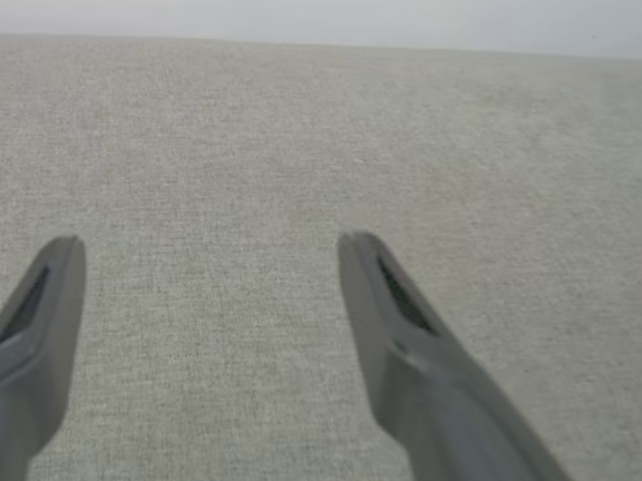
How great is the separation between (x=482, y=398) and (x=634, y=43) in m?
0.818

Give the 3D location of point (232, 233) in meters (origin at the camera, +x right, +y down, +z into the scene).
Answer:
(-0.038, -0.003, 0.272)

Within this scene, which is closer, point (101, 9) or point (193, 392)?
point (193, 392)

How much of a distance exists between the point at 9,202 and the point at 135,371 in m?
0.105

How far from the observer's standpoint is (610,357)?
0.265 metres

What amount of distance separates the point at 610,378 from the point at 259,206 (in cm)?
14.9

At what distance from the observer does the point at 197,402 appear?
8.47 inches

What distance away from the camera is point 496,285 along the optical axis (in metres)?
0.280

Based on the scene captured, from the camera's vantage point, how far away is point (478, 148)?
0.358 metres

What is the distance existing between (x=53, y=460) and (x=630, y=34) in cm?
78.3

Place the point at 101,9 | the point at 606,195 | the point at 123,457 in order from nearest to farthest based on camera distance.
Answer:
the point at 123,457 → the point at 606,195 → the point at 101,9

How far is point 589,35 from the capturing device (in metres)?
0.752

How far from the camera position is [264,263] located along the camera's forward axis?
264mm

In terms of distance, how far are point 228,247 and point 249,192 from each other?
3.9 cm

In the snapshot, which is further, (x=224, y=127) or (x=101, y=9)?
(x=101, y=9)

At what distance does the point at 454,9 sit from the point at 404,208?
1.480 feet

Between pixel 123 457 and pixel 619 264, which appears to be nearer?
pixel 123 457

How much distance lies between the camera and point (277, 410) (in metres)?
0.219

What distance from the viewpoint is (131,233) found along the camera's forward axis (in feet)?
0.859

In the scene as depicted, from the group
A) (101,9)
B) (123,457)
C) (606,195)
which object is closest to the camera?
(123,457)

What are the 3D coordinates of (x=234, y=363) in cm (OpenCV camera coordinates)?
(-3.0, 4.3, 22.8)

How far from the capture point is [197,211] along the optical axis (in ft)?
0.919

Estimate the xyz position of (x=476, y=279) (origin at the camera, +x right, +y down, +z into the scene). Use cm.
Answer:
(6.2, 1.5, 28.0)
